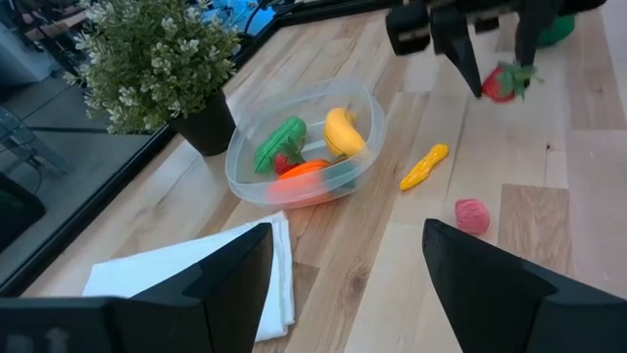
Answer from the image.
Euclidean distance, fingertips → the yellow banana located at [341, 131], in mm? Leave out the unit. 246
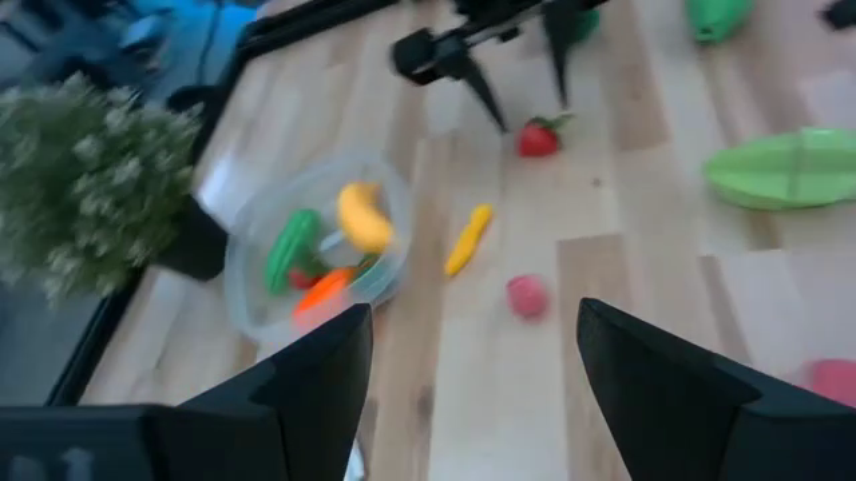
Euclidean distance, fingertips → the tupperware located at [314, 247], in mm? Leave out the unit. 321
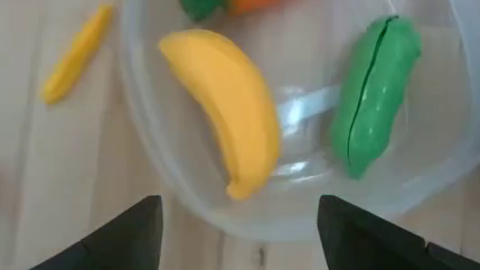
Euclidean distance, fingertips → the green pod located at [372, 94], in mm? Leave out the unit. 113
